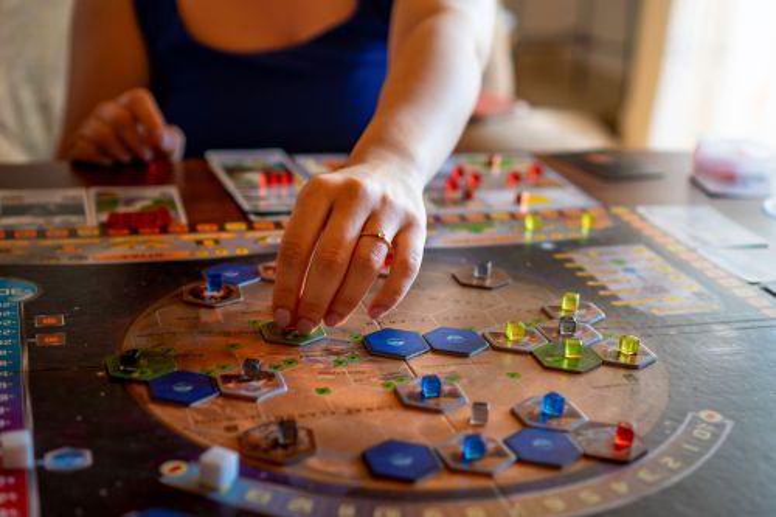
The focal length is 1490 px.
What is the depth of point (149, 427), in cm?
78.0
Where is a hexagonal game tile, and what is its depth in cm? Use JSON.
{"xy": [402, 461], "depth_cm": 76.1}
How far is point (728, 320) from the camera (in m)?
0.924
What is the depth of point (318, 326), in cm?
88.9
